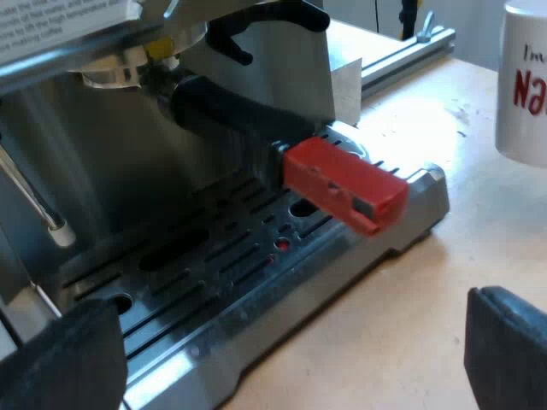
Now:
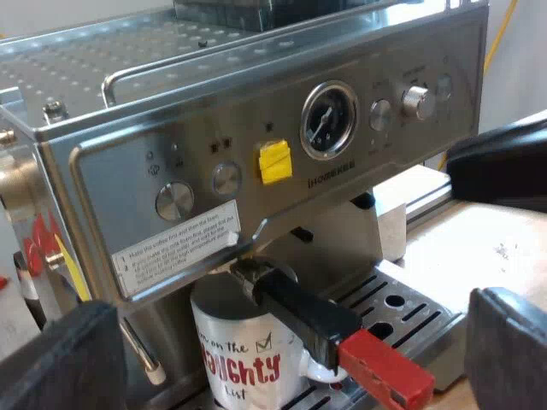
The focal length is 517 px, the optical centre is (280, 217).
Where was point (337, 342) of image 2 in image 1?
[281, 149]
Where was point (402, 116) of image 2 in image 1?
out of view
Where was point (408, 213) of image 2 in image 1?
[364, 77]
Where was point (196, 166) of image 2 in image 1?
out of view
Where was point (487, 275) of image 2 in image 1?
[447, 140]
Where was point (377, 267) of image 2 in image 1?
[329, 126]
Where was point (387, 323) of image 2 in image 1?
hidden
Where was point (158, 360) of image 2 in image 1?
[64, 217]
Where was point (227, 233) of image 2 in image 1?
[125, 1]
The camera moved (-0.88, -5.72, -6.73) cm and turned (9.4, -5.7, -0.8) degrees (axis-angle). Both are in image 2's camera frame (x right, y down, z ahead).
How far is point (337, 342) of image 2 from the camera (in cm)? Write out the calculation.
Match in image 1: (281, 149)
Lens distortion: small
Without the rotation = (281, 149) rotated by (-9.4, 5.7, 0.8) degrees = (333, 235)
Parallax in y = 235 - 342 = -107 px
Pixels from centre = 235 - 217 = 18 px
Depth = (focal length * move down - pixels from centre * move ahead) / parallax = (517 * (-5.72) - 18 * (-6.73)) / (-107) = (-2957.24 - (-121.14)) / (-107) = -2836.1 / (-107) = 26.5 cm
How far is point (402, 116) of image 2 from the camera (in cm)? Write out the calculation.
Match in image 1: out of view, so can't triangulate
Depth: about 34.2 cm
